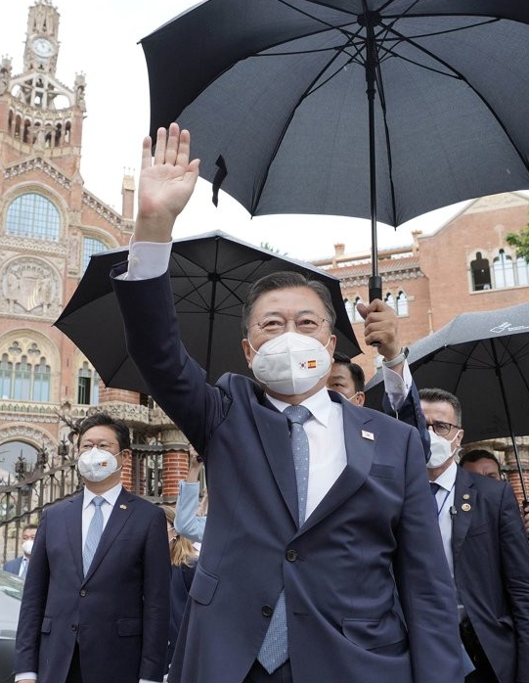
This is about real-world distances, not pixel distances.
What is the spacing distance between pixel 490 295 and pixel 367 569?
122 feet

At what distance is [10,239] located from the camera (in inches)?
1823

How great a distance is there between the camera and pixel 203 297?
5.60m

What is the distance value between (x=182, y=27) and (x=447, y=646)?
254cm

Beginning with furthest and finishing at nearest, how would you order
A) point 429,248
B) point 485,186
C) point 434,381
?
point 429,248, point 434,381, point 485,186

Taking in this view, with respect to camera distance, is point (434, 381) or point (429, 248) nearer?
point (434, 381)

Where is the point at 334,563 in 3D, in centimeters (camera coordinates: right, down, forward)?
(18, 58, 190)

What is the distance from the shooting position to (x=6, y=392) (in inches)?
1707

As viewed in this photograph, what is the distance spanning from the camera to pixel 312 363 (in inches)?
84.2

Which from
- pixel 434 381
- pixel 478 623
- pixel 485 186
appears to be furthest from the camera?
pixel 434 381

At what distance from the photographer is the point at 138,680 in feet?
11.3

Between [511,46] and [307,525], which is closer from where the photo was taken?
[307,525]

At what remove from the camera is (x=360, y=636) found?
1.85m

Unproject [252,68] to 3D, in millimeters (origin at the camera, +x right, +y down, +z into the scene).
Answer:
(-55, -1278, 3606)

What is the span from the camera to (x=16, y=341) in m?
44.6

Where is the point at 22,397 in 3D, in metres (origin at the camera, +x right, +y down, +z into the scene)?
(-14.23, 3.34, 43.50)

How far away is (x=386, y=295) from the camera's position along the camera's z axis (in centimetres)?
3843

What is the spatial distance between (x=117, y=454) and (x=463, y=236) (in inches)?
1462

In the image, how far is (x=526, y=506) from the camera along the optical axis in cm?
415

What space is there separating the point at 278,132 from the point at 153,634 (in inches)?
103

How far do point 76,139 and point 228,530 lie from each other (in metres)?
53.1

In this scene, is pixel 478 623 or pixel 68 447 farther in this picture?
pixel 68 447

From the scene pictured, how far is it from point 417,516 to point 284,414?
479 mm
